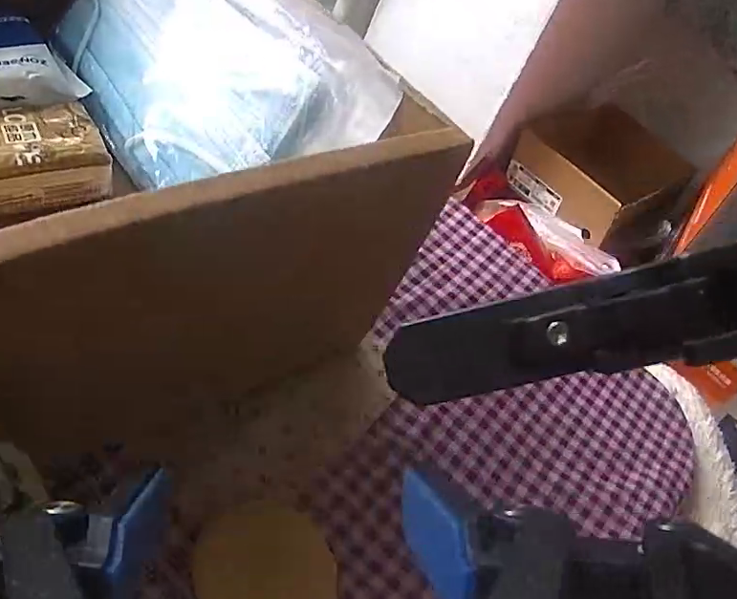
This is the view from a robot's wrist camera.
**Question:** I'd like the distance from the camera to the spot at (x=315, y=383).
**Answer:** roughly 0.298 m

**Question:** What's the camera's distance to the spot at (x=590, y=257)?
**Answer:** roughly 1.056 m

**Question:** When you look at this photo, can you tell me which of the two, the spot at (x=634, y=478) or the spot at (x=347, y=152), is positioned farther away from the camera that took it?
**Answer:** the spot at (x=634, y=478)

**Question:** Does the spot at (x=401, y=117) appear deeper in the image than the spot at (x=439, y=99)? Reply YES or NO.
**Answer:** NO

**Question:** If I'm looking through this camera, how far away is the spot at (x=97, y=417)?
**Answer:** roughly 0.212 m

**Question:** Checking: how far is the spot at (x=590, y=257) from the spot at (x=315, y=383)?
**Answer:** roughly 0.846 m

